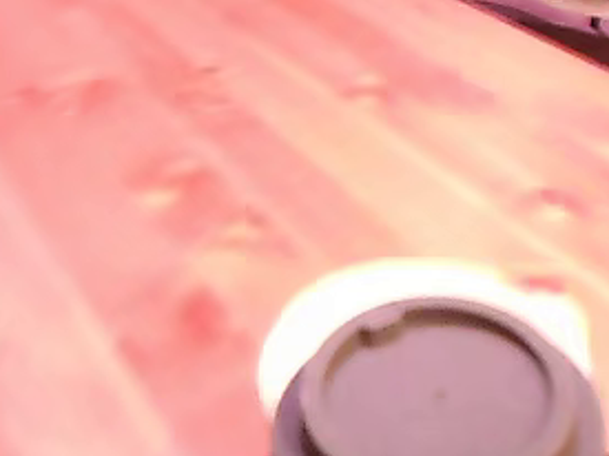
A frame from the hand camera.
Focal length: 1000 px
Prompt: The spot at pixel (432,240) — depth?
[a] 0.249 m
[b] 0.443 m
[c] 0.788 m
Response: [b]

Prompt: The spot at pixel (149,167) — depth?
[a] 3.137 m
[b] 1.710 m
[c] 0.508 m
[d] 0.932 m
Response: [c]

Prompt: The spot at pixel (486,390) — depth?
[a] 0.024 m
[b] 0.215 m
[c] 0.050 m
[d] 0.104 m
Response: [d]

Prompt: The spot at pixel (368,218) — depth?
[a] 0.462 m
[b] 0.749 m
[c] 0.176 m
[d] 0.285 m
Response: [a]

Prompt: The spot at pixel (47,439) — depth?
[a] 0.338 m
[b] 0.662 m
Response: [a]

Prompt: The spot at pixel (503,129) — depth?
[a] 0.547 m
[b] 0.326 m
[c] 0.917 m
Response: [a]

